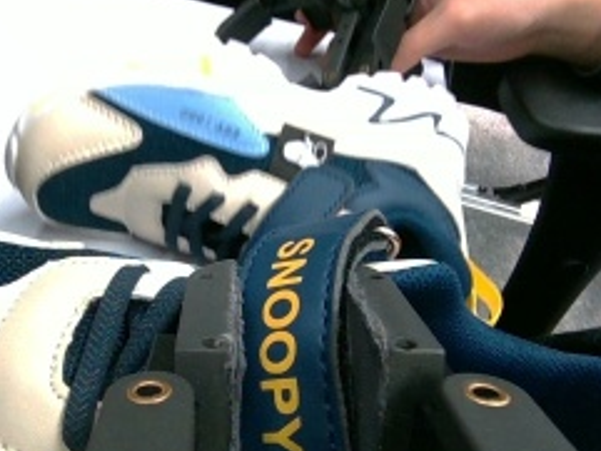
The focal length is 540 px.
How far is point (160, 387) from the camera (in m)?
0.073
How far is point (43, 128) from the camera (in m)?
0.217
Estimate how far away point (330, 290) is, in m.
0.091
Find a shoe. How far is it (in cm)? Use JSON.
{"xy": [160, 153], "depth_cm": 21.6}
